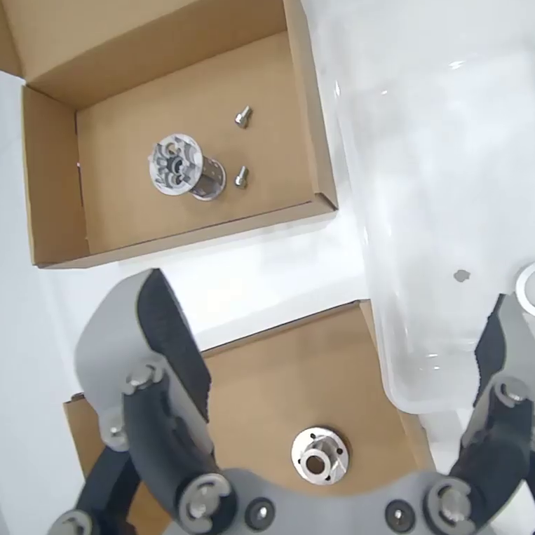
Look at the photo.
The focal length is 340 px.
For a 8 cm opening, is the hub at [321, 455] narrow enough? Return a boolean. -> True
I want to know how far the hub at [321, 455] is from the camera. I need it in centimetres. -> 31.1
